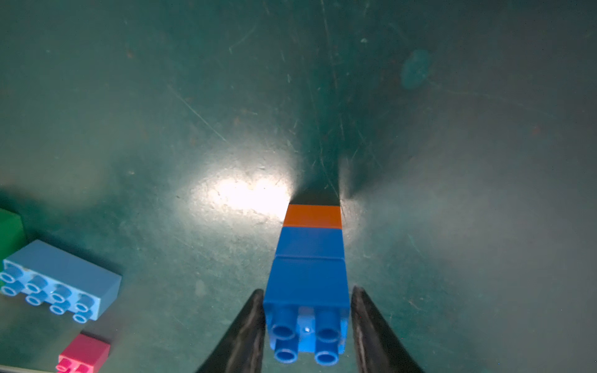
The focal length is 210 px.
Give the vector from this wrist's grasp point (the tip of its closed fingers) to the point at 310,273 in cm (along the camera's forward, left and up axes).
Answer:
(-1.1, -0.4, 1.7)

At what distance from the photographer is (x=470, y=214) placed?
0.123 meters

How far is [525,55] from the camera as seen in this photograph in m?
0.089

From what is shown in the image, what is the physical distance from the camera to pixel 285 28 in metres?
0.093

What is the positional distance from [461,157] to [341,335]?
0.101m

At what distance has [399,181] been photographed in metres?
0.118

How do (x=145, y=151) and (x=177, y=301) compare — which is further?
(x=177, y=301)

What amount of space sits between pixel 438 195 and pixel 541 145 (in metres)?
0.050

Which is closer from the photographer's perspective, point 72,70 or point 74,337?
point 72,70

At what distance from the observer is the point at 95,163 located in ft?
0.436

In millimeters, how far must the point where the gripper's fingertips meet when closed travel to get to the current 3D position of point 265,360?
168

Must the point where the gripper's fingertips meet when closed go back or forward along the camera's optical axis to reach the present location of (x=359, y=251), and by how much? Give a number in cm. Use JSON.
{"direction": "forward", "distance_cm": 4.7}

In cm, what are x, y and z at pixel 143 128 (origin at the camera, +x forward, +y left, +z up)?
(12.0, 9.0, 3.0)

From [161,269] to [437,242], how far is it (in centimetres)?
20.6

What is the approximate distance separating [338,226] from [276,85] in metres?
0.073

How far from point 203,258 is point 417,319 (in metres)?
0.172

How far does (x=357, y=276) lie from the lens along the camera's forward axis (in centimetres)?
15.2

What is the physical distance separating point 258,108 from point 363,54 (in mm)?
56

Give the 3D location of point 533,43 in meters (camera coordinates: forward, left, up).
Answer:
(0.087, -0.098, 0.055)

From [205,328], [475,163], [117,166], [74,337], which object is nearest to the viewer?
[475,163]

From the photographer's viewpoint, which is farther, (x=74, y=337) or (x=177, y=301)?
(x=74, y=337)

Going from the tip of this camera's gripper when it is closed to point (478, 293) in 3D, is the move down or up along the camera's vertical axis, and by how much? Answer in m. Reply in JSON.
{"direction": "down", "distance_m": 0.021}

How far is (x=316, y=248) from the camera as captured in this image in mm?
95

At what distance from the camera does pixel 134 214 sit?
0.147 m

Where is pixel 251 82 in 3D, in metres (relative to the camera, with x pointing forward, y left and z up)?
(0.104, 0.024, 0.048)

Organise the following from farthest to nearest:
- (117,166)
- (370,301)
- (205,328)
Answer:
(205,328) → (117,166) → (370,301)

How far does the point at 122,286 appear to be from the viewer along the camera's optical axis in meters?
0.183
